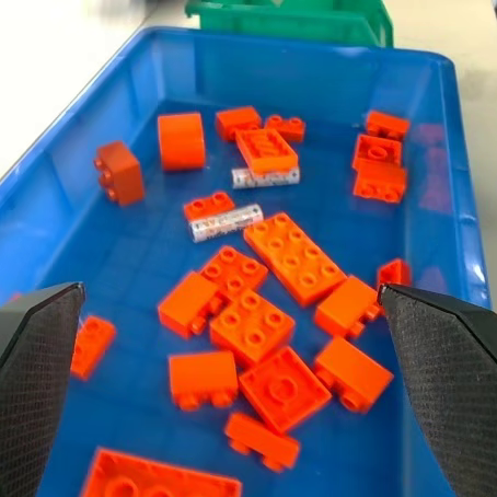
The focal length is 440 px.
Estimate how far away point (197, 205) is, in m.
0.27
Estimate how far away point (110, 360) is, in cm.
21.4
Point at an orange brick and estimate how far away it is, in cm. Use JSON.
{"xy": [247, 435], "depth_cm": 17.4}
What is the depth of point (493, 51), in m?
0.43
